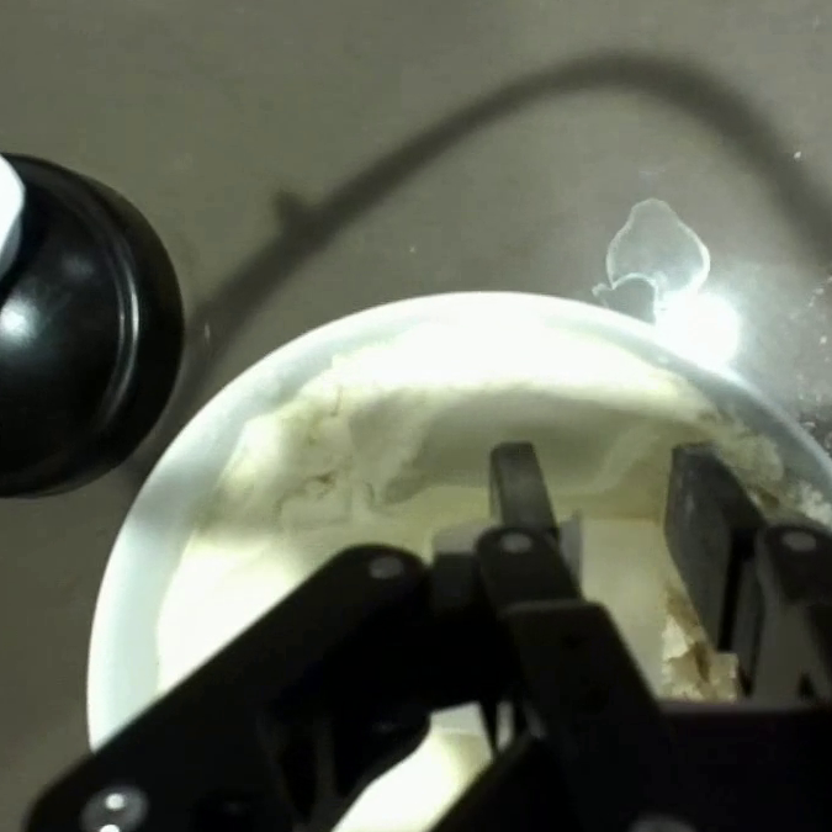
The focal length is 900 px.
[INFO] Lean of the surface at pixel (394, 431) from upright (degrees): 57 deg
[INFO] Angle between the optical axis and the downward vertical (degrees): 12 deg
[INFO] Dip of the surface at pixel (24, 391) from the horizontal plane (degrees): 38 deg
